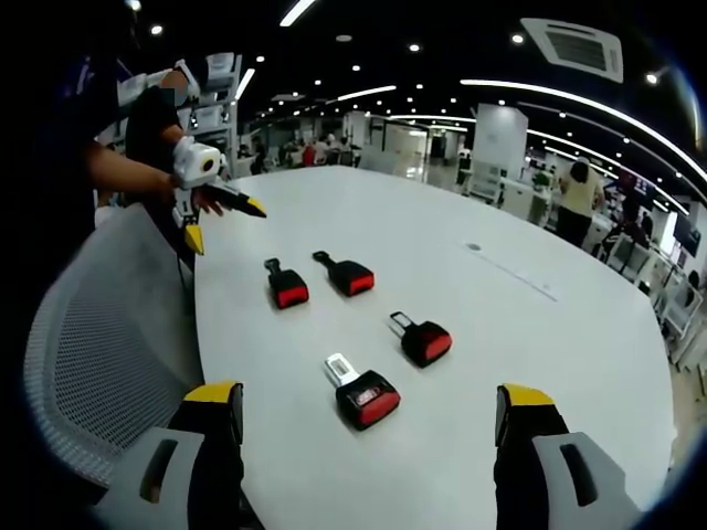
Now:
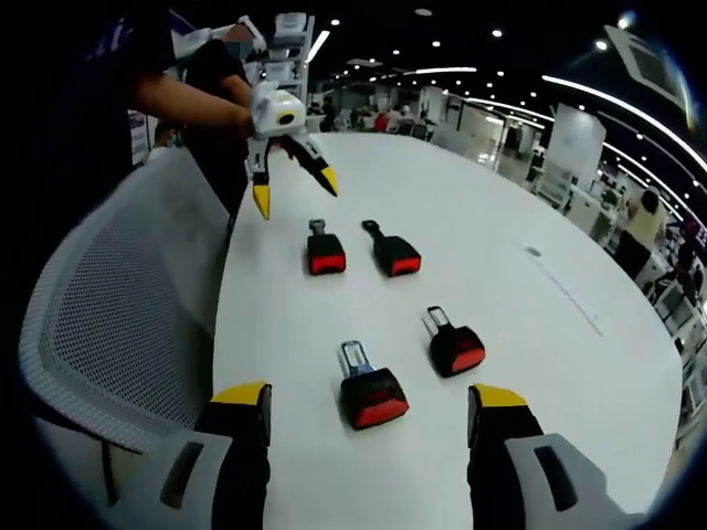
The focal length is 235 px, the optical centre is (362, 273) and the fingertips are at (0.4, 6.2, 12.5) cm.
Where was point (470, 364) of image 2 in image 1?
[440, 351]
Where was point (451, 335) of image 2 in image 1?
[416, 331]
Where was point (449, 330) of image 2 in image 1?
[413, 328]
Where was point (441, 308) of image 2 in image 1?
[402, 313]
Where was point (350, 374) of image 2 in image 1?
[340, 384]
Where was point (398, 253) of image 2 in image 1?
[352, 274]
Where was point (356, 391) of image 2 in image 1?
[351, 396]
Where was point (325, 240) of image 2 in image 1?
[284, 276]
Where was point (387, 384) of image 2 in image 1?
[376, 383]
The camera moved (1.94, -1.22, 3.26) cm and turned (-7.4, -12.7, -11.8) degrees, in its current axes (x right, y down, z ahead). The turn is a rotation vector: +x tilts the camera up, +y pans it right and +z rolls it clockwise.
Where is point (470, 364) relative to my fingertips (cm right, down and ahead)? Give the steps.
Match in image 1: (440, 351)
Lens distortion: too large to triangulate
Estimated depth ≈ 21.3 cm
Right of the camera ≈ 11.2 cm
Down from the camera ≈ 9.6 cm
From the fingertips = (right, down, depth) - fingertips = (11.2, 9.6, 21.3) - (0.4, 6.2, 12.5) = (10.8, 3.4, 8.8) cm
Between the fingers? no
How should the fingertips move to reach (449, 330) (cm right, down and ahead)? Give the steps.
Match in image 1: (413, 328)
Lens distortion: too large to triangulate
Estimated depth ≈ 24.3 cm
Right of the camera ≈ 9.6 cm
Down from the camera ≈ 6.4 cm
From the fingertips = (right, down, depth) - fingertips = (9.6, 6.4, 24.3) - (0.4, 6.2, 12.5) = (9.2, 0.2, 11.8) cm
Between the fingers? no
